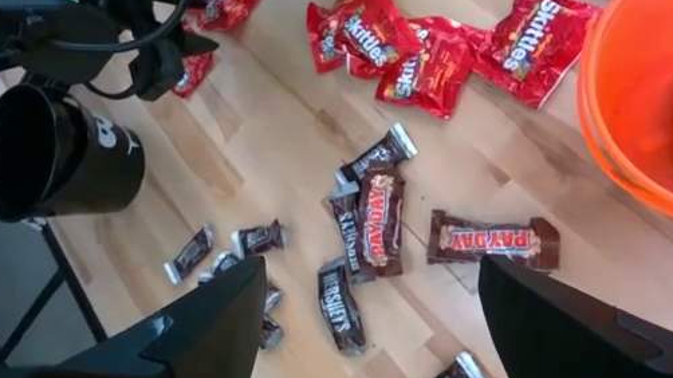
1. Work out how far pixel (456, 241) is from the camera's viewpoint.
33 cm
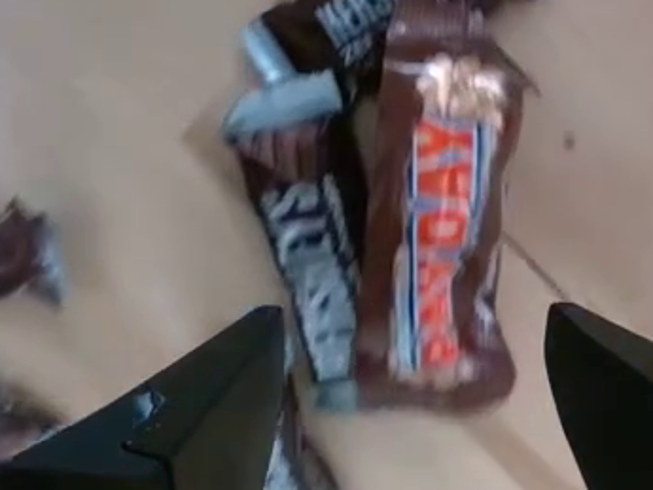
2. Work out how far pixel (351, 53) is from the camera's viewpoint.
14 cm
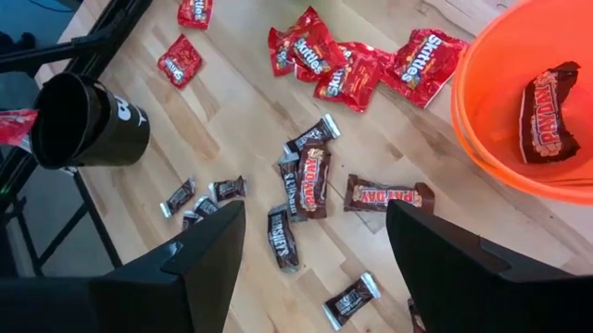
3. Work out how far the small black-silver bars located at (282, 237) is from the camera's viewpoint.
37 cm
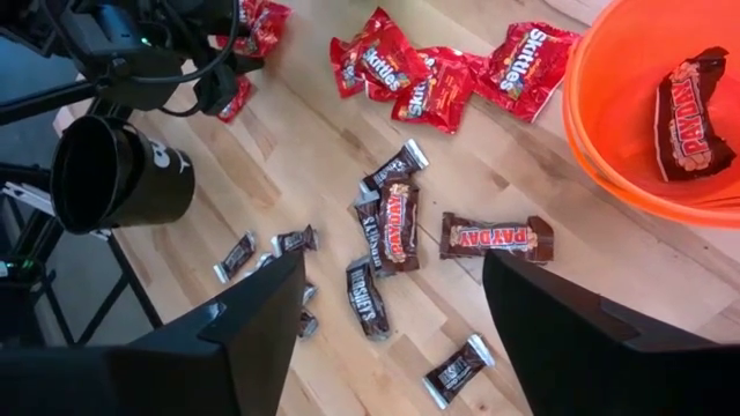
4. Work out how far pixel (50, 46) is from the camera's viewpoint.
29 cm
